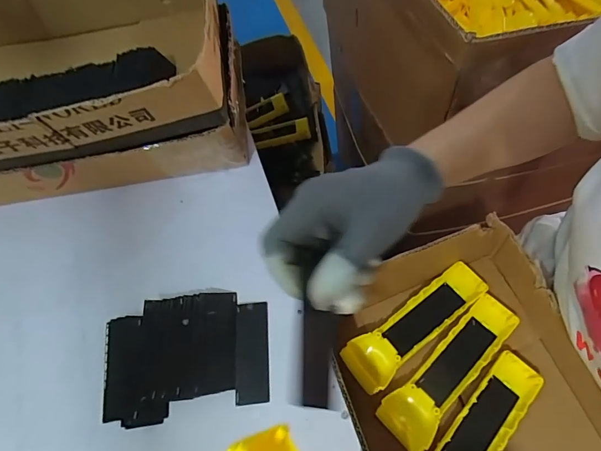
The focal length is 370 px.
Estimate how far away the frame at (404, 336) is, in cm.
38.1
